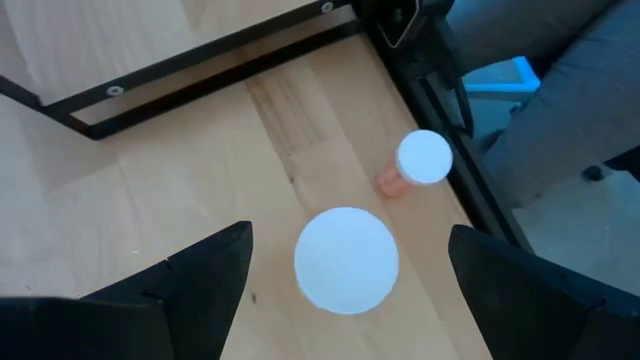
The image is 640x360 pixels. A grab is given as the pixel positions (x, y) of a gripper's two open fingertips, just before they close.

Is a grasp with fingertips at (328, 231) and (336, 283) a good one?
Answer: No

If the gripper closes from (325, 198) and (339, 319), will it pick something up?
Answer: Yes

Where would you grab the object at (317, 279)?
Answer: [[322, 323], [353, 195]]

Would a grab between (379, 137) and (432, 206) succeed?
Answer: Yes

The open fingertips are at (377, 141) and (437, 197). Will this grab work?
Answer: Yes

